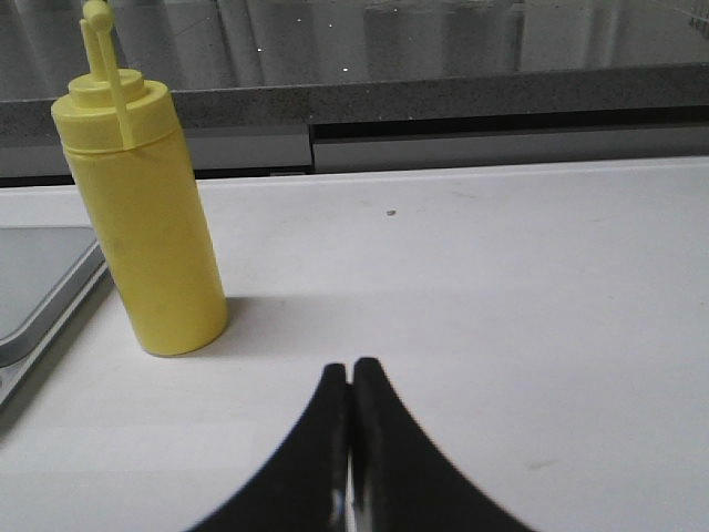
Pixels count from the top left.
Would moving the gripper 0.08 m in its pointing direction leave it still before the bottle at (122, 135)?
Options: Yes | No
Yes
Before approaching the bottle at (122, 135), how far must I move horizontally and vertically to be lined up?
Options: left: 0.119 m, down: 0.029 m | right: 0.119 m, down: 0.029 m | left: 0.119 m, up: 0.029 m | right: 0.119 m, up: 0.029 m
left: 0.119 m, up: 0.029 m
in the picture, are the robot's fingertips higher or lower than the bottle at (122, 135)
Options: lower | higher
lower
